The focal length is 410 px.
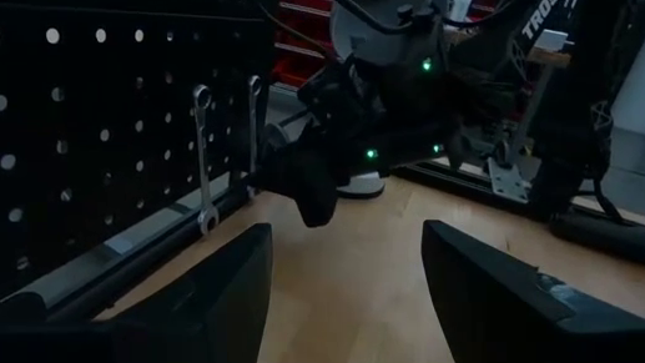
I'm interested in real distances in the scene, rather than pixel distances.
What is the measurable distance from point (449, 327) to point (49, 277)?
273 millimetres

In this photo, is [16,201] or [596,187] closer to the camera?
[16,201]

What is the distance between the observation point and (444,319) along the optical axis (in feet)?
0.309

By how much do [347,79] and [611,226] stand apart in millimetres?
440

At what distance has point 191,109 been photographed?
0.343 m

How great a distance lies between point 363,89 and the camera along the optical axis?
35.4cm

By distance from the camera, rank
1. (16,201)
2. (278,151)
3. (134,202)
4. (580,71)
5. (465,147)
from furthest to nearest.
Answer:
1. (580,71)
2. (278,151)
3. (465,147)
4. (134,202)
5. (16,201)

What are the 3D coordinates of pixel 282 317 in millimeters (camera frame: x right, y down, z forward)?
(-32, 106, 317)

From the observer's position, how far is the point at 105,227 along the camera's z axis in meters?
0.287

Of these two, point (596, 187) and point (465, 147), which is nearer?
point (465, 147)

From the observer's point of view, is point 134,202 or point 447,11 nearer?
point 134,202

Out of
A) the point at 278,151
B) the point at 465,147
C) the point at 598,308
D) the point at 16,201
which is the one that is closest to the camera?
the point at 598,308

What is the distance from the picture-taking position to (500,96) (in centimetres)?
35.8

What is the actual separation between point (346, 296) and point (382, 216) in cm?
17.2

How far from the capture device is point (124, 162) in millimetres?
286

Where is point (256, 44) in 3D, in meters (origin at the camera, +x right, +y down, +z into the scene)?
(-0.069, -0.143, 0.415)

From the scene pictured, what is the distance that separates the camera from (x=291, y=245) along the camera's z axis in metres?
0.409

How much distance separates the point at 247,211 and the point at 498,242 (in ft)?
1.024

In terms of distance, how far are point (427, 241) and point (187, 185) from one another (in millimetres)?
304

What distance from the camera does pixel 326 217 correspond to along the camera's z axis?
349 millimetres

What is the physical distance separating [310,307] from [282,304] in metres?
0.023

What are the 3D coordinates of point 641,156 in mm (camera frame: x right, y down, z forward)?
(3638, -286, 4667)

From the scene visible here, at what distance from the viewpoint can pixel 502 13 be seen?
38.4 cm
